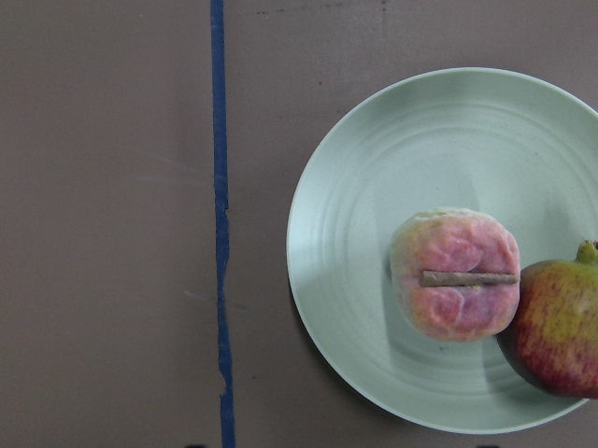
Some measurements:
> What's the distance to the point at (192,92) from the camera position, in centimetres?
Maybe 33.0 cm.
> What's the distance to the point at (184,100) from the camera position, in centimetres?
Maybe 33.0 cm.
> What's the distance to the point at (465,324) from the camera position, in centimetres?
Maybe 23.4 cm.
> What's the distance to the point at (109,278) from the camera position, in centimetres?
Maybe 32.8 cm.
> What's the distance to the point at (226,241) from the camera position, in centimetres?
Maybe 32.0 cm.
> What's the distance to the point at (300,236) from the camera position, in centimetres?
Maybe 29.2 cm.
